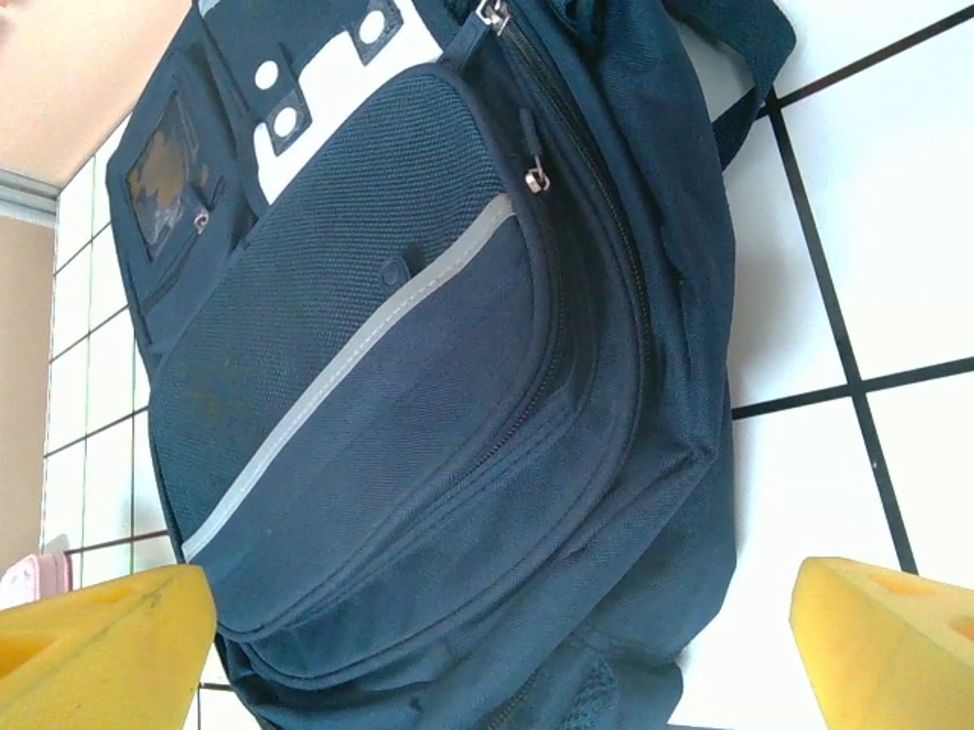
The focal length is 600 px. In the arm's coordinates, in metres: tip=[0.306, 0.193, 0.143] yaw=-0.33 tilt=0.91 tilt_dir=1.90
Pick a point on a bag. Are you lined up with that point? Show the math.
Bag: at (426, 380)
Where the gripper would land, going straight down: (750, 539)
Error right in the image ≈ -0.069 m
Error up in the image ≈ 0.050 m
Image right, in the arm's axes = (cos(yaw), sin(yaw)) = (cos(-0.33), sin(-0.33)) = (0.946, -0.324)
Image up, in the arm's axes = (-sin(yaw), cos(yaw)) = (0.324, 0.946)
Move = error right × image right + error up × image up = -0.069 × (0.946, -0.324) + 0.050 × (0.324, 0.946) = (-0.049, 0.070) m
New position = tip + move = (0.306, 0.193) + (-0.049, 0.070) = (0.257, 0.263) m
Distance to move = √((-0.049)² + 0.070²) = 0.085 m
Lined up (within 0.02 m)? 0.085 ≥ 0.02, so no
